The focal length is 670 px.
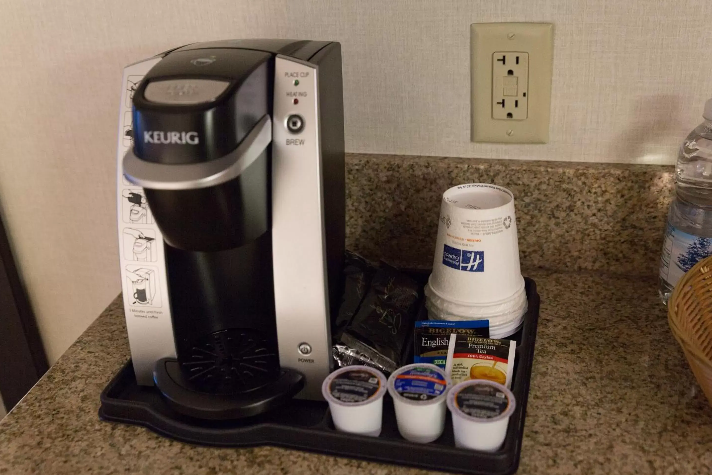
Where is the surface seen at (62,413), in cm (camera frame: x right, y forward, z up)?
(-29, 68, -18)

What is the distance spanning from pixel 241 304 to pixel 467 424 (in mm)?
273

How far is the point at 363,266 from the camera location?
31.4 inches

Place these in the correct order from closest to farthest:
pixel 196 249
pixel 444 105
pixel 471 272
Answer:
pixel 196 249 < pixel 471 272 < pixel 444 105

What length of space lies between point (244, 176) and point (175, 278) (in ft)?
0.55

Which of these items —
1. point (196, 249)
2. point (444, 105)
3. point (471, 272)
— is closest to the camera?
point (196, 249)

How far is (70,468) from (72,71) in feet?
1.84

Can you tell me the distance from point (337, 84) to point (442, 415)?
1.14 feet

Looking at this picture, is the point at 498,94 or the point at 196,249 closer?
the point at 196,249

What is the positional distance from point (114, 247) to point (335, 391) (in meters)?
0.60

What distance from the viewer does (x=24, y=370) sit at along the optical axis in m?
1.22

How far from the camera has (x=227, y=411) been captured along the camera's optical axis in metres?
0.62

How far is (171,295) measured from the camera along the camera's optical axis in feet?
2.19

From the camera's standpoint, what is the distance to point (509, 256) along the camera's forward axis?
711 millimetres

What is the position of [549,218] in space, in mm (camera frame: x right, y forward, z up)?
(245, 853, 24)

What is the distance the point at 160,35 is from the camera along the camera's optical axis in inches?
34.6

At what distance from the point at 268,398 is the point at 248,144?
240mm

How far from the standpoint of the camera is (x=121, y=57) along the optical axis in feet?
2.97

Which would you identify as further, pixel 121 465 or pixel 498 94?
pixel 498 94

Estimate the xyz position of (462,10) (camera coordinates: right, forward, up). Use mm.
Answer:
(125, 791, 267)

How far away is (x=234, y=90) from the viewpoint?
532mm

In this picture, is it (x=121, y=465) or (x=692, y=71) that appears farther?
(x=692, y=71)

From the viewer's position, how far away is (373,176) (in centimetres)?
88
